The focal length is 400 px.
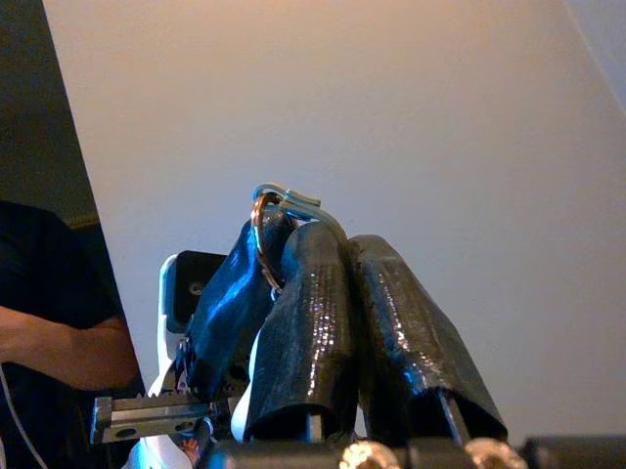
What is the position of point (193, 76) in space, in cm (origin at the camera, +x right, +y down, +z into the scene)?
(-15.7, -20.0, 51.6)

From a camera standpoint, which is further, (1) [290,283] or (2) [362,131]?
(2) [362,131]

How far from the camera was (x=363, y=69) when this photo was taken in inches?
20.88

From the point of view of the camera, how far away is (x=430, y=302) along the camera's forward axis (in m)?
0.07

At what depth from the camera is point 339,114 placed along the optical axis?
0.52 metres

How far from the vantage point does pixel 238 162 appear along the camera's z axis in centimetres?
50.0

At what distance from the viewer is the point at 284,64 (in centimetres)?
52.4

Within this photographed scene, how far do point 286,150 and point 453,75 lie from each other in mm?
254

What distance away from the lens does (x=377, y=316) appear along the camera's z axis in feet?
0.22

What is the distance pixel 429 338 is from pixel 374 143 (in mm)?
477

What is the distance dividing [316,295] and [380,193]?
0.45 m

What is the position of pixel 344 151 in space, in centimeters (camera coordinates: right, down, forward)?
(4.0, -10.0, 51.0)

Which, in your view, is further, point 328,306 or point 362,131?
point 362,131

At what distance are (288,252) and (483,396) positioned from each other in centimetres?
4.6

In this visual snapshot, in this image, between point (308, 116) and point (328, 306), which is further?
point (308, 116)

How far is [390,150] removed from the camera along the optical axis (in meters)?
0.52

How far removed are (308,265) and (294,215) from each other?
0.119ft

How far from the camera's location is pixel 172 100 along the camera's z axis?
1.674 ft

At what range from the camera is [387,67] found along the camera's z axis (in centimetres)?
53.4

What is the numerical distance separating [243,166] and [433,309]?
0.46 m

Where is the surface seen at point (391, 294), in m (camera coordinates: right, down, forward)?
(0.013, 0.011, 0.067)
